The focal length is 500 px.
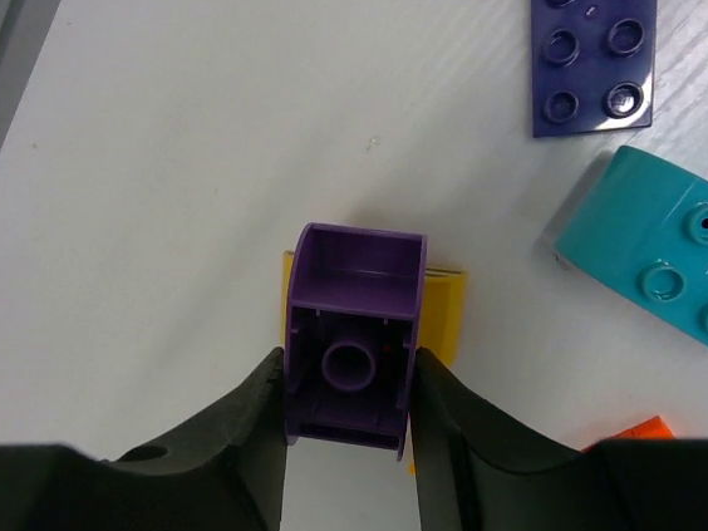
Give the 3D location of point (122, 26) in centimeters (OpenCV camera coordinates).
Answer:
(-9.0, -9.3, 19.3)

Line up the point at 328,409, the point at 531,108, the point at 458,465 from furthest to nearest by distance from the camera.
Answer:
1. the point at 531,108
2. the point at 328,409
3. the point at 458,465

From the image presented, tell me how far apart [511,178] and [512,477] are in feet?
0.412

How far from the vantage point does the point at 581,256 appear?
13.0cm

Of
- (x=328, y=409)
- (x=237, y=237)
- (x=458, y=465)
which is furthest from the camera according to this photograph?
(x=237, y=237)

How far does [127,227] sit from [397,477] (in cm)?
15.3

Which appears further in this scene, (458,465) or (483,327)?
(483,327)

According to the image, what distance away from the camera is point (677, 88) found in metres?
0.140

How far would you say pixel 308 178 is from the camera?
180 mm

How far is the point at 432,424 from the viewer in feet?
0.313

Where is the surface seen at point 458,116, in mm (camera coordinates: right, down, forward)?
(34, -48, 160)

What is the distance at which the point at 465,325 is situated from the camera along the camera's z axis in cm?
17.2

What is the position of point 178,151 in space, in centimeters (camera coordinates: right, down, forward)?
(-6.9, -4.5, 19.6)

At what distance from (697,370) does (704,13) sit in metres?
0.103

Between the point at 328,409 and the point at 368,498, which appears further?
the point at 368,498

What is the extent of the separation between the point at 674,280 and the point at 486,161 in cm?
6.7

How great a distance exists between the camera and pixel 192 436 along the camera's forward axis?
0.266 feet

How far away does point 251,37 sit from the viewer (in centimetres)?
17.7

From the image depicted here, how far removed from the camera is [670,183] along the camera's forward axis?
0.377 feet

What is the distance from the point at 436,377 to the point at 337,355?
0.028m

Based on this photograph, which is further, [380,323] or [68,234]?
[68,234]

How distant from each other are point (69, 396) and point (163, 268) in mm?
95

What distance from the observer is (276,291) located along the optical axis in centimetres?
19.3
